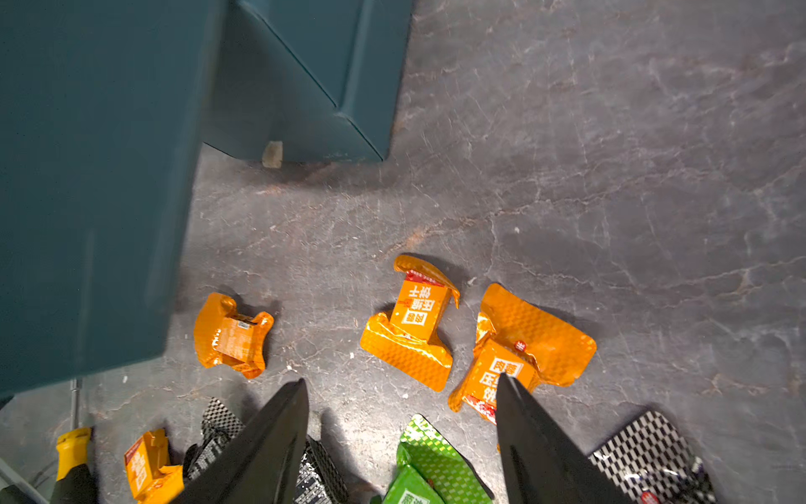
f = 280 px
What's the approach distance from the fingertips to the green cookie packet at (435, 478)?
4.0cm
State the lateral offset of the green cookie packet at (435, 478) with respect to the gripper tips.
right by 2.4cm
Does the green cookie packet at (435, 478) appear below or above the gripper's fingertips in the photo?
below
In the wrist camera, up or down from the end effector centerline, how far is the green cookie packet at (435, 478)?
down by 12.5cm
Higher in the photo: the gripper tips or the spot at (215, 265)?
the spot at (215, 265)
